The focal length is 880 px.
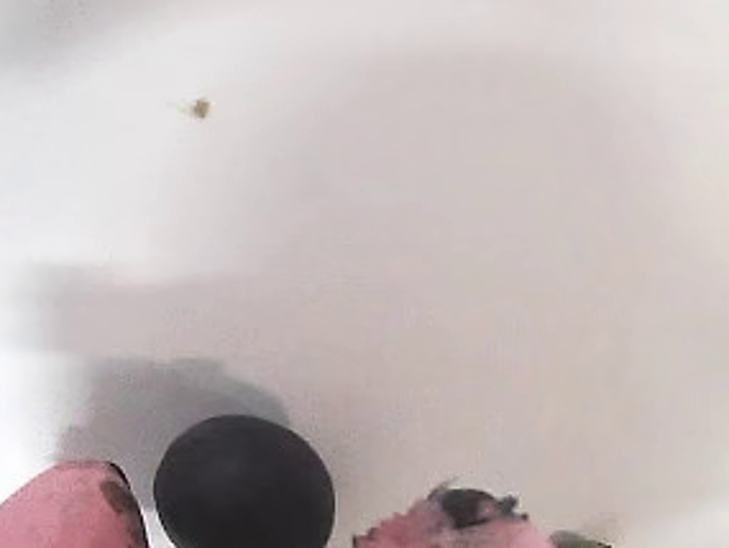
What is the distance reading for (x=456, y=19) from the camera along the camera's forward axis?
12.4 cm

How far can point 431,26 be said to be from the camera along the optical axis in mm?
124

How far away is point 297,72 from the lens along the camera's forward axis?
123 millimetres

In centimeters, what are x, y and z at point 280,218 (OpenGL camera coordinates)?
(-1.2, 0.8, -12.5)

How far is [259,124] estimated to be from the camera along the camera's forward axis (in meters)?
0.12

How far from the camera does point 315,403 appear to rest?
12.9cm

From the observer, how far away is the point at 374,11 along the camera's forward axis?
0.12m

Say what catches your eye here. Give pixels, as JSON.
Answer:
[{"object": "blueberry", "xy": [244, 498]}]

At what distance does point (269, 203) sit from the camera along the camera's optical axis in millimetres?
124

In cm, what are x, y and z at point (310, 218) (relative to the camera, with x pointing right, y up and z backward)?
(-0.8, 0.8, -12.5)

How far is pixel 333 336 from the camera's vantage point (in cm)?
12.8
